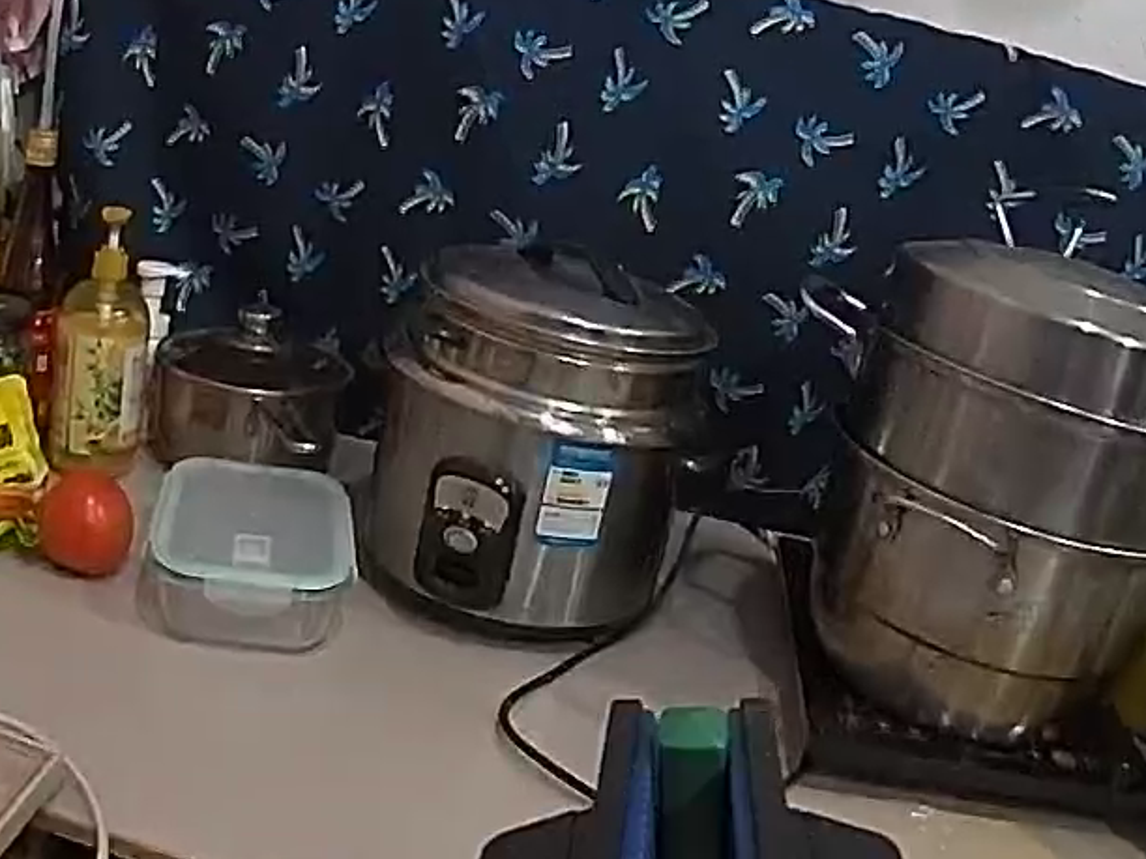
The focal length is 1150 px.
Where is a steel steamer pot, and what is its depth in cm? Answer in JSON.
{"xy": [547, 386], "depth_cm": 80.3}
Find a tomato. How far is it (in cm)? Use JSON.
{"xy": [88, 521], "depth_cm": 75.9}
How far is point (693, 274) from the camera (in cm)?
106.3
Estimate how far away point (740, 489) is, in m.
1.16
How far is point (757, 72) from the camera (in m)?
1.00
